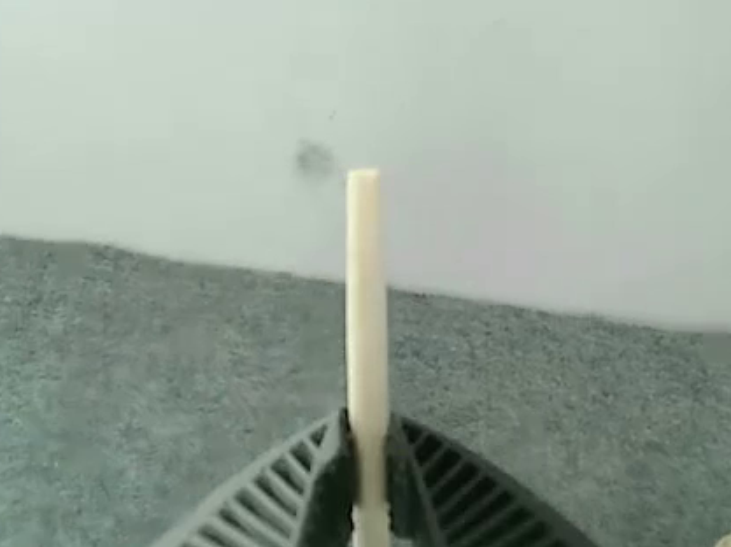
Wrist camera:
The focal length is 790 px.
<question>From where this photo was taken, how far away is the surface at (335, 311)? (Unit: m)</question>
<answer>0.502</answer>
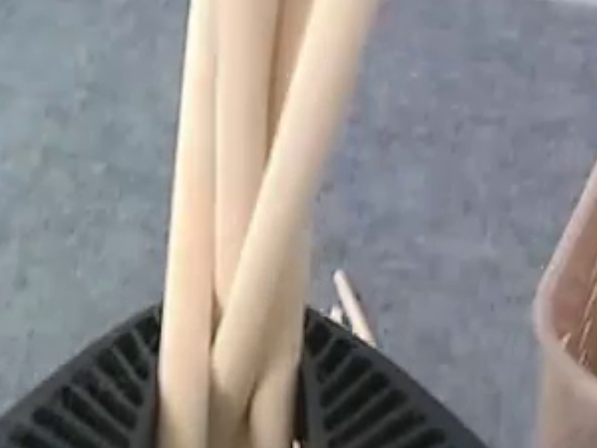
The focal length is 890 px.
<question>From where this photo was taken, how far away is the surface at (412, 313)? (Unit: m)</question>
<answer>0.342</answer>
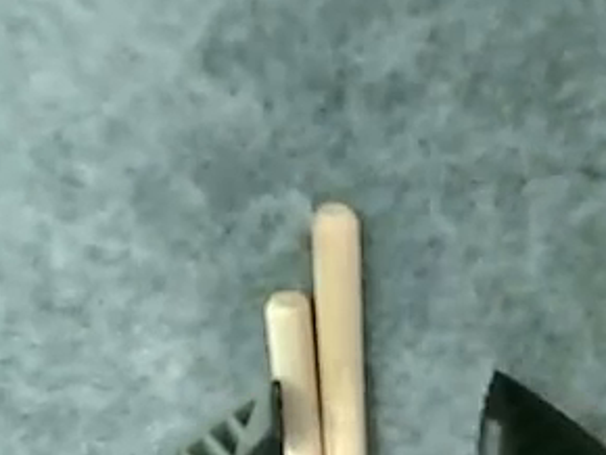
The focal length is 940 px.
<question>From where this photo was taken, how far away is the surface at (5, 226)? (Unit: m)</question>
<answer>0.115</answer>
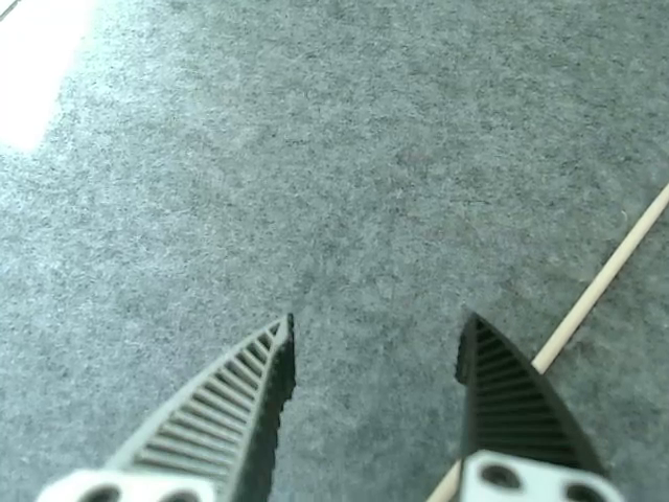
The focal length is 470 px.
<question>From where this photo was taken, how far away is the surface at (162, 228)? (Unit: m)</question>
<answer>0.217</answer>
